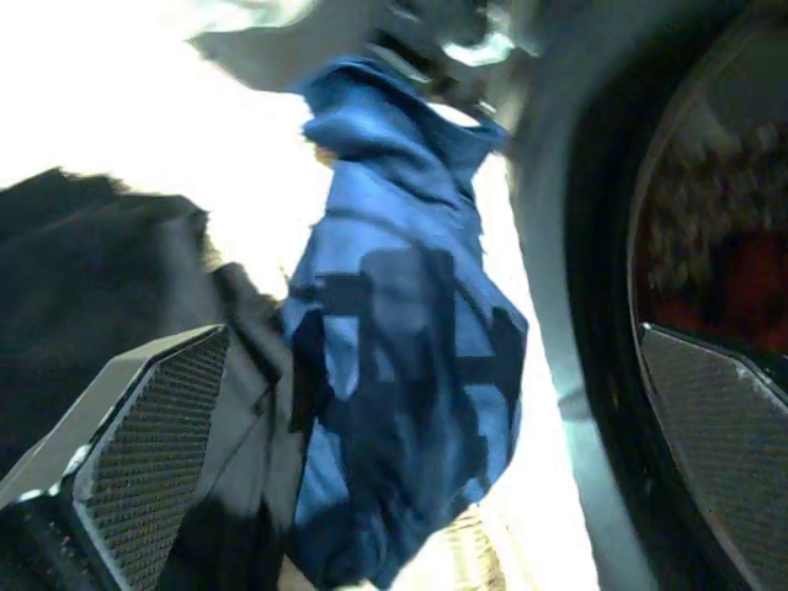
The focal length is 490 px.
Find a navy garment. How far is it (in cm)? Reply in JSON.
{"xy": [414, 339], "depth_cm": 22.5}
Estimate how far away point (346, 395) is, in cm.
22.4
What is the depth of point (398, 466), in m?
0.219
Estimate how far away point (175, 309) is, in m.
0.246
